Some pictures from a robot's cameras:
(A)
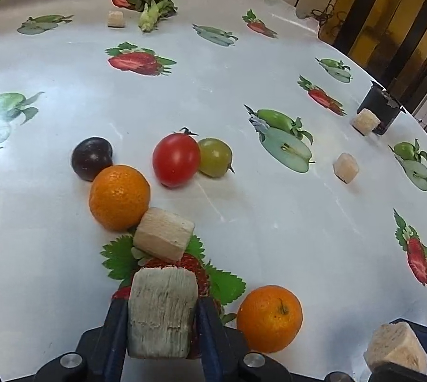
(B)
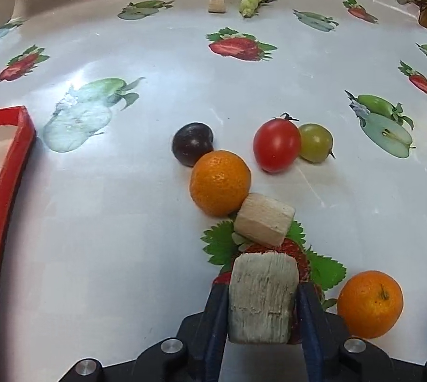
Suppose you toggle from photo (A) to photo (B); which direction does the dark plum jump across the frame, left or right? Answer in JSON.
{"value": "right"}
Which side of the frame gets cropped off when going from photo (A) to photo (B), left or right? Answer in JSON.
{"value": "right"}
